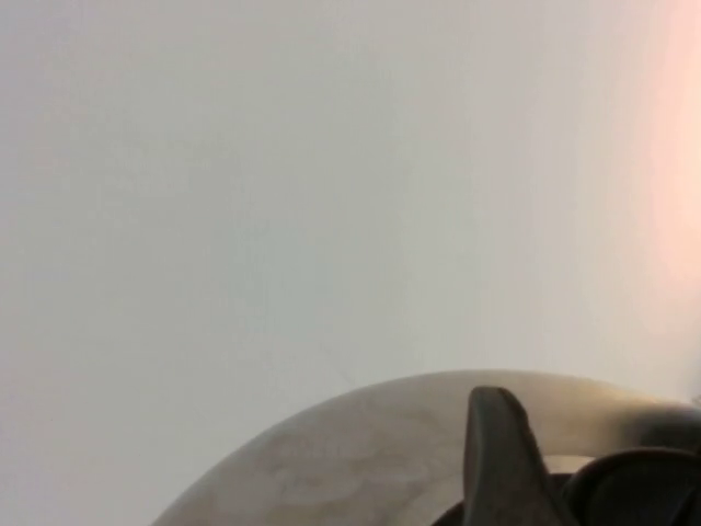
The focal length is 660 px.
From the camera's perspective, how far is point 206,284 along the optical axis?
1.388ft

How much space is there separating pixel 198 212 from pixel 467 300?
0.286 metres

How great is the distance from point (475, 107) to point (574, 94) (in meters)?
0.131

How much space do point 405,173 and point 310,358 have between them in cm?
16.0

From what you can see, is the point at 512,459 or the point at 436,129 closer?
the point at 512,459

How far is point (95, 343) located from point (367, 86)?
244 millimetres

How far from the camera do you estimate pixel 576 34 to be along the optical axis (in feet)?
1.926

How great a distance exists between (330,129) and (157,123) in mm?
125

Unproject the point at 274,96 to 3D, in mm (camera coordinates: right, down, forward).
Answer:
(-45, -109, 412)

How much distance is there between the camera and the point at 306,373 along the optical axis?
0.500 meters

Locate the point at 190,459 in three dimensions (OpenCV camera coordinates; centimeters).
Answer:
(-10.7, 12.8, 45.4)

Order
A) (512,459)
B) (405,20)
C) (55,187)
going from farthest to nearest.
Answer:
1. (405,20)
2. (55,187)
3. (512,459)

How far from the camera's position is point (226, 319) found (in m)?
0.444

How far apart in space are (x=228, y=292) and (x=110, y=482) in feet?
0.460

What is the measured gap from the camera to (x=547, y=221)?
0.644 m

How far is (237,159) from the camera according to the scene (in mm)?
412

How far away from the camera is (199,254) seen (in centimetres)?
41.3

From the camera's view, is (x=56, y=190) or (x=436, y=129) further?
(x=436, y=129)

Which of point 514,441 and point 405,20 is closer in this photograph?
point 514,441

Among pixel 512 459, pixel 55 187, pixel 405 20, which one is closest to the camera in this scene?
pixel 512 459

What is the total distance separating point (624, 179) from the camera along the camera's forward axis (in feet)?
2.254

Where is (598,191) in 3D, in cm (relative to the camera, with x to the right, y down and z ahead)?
(25.5, -8.2, 67.4)

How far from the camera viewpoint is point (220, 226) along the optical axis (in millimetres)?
418
